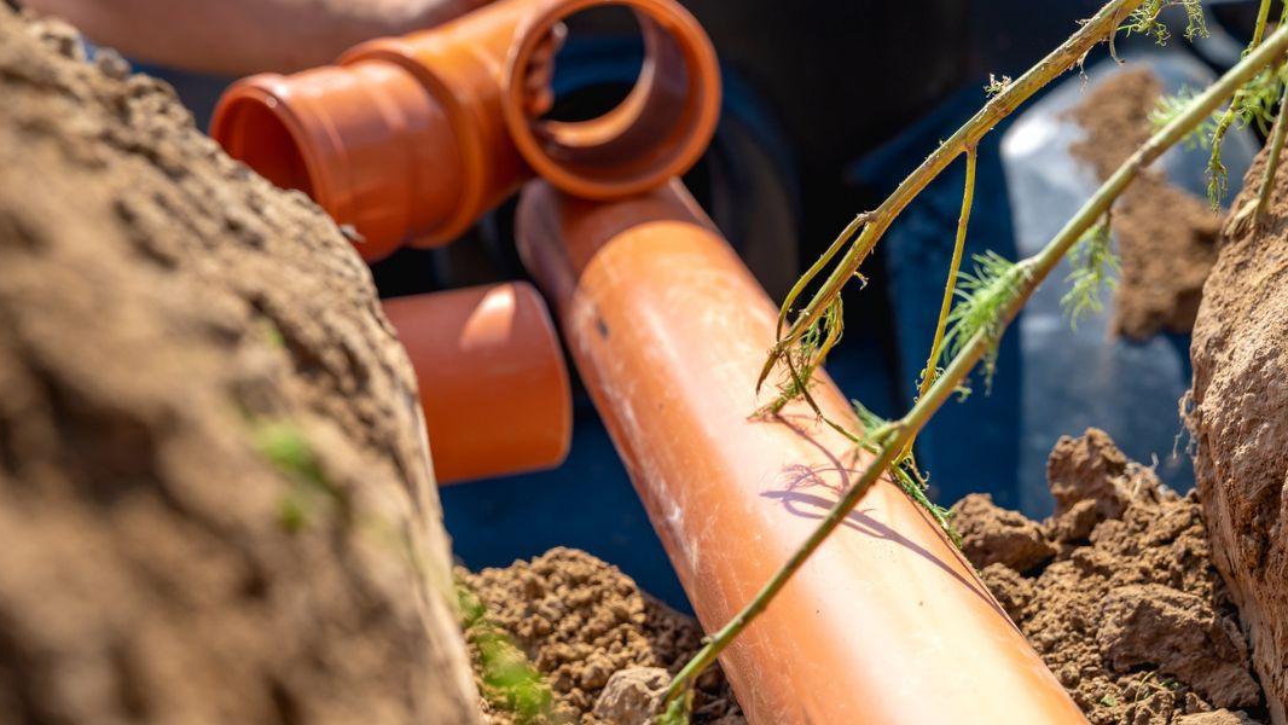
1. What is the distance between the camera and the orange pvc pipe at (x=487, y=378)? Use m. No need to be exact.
1.22 m
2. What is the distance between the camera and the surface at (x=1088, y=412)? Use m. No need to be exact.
1.39 m
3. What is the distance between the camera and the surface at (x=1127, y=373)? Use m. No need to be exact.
1.40 m
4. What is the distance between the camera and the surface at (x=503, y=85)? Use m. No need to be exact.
1.31 m
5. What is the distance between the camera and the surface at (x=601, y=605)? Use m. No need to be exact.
1.12 m
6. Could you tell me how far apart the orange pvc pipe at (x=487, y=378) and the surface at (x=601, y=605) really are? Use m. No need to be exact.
0.17 m
